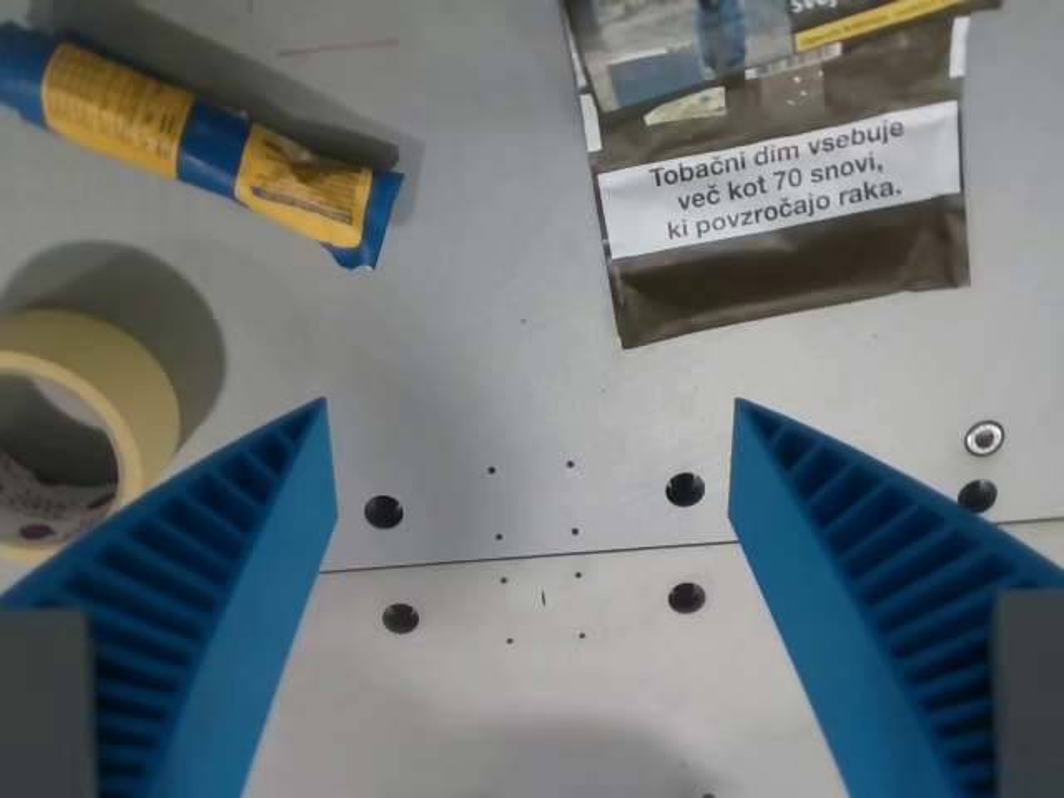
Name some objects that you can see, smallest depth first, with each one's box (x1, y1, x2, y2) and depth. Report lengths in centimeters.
- blue and yellow tube: [0, 23, 402, 269]; 35.8 cm
- beige masking tape roll: [0, 309, 180, 560]; 40.1 cm
- brown tobacco pouch: [594, 20, 969, 347]; 40.2 cm

